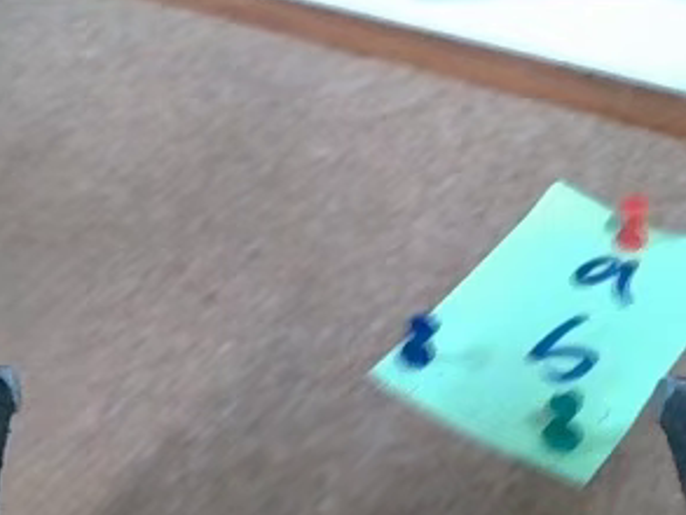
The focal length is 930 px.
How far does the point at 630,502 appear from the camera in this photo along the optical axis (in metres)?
0.182

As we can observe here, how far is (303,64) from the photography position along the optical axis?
1.011ft

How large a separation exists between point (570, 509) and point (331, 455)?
4.9cm

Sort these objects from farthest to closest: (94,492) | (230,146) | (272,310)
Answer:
(230,146) > (272,310) > (94,492)

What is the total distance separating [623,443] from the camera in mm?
192

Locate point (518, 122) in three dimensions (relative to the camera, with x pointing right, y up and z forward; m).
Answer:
(0.049, 0.038, 0.275)

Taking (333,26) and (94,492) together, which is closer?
(94,492)

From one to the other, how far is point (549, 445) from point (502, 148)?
10.2cm

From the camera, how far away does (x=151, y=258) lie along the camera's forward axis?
24.7 cm

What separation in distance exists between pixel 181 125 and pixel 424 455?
5.70 inches

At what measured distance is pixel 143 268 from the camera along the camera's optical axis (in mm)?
244

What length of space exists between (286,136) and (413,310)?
8.3 centimetres

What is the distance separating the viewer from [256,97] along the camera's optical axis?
0.298 metres

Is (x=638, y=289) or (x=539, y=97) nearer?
(x=638, y=289)

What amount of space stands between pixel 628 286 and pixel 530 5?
138 mm

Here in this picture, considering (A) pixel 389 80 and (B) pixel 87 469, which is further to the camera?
(A) pixel 389 80

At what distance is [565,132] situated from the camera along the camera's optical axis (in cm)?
27.1

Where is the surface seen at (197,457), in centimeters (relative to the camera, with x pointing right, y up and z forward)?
(-3.2, -4.4, 19.7)

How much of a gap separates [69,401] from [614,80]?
0.174m

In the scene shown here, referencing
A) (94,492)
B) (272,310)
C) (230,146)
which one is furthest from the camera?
(230,146)

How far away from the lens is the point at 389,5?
0.337 metres

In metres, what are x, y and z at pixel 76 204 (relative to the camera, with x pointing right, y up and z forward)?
(-0.078, 0.016, 0.265)

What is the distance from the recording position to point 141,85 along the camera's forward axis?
30.8cm
